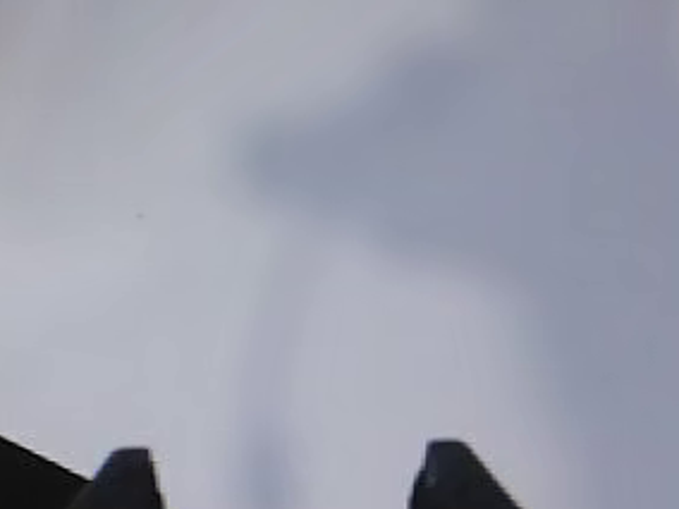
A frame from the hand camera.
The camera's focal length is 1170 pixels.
closer: the surface at (27, 493) or the surface at (237, 218):
surface at (237, 218)
the surface at (111, 333) observed depth (cm):
36.5
depth to the surface at (393, 29) (cm):
36.6
the surface at (8, 142) distance from lens (cm):
37.1
straight-line distance the surface at (111, 333) to the surface at (27, 493) (cm):
15.7
viewer distance to the surface at (178, 249) (cm):
36.6
the surface at (445, 144) camera distance (cm):
36.2
